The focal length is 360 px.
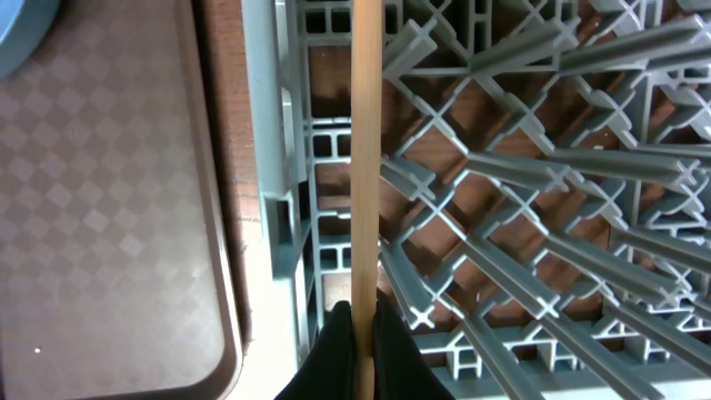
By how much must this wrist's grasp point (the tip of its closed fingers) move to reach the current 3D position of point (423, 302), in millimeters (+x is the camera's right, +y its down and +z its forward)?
(29, 8, 52)

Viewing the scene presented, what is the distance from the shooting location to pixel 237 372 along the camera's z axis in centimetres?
23.4

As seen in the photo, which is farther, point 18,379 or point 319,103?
point 18,379

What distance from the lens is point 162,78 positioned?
0.204m

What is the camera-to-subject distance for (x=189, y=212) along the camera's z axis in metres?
0.219

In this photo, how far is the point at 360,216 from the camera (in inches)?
3.25

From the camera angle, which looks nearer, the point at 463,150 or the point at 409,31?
the point at 409,31

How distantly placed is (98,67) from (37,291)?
14.4 centimetres

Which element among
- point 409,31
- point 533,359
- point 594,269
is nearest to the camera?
point 409,31

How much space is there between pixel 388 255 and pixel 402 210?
0.040 m

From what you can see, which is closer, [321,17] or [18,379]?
[321,17]

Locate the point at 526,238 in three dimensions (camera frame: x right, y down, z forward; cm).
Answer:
(11.6, 2.7, 23.9)

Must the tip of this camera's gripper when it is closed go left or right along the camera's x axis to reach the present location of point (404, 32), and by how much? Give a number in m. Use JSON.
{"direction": "right", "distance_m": 0.020}

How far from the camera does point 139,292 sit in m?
0.227

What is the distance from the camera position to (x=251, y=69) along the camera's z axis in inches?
4.55

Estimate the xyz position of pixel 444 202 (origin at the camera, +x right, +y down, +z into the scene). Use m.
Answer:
(0.053, 0.003, 0.207)

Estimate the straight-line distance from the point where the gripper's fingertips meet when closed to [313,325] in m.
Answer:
0.115

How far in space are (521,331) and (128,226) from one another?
26.2cm

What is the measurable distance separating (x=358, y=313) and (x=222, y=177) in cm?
16.0

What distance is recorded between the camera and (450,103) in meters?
0.200

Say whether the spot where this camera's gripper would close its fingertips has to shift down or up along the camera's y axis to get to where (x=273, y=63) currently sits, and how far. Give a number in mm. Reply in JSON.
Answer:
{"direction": "up", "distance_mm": 79}

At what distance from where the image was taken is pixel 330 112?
21.3cm

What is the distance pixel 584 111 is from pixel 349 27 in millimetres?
155

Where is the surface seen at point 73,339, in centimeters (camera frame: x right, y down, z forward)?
(-17.9, 9.1, 23.0)

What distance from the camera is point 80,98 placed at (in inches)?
7.98

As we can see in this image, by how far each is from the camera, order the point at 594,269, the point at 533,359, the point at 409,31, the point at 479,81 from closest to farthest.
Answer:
the point at 409,31, the point at 594,269, the point at 479,81, the point at 533,359

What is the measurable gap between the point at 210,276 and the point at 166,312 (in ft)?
0.128
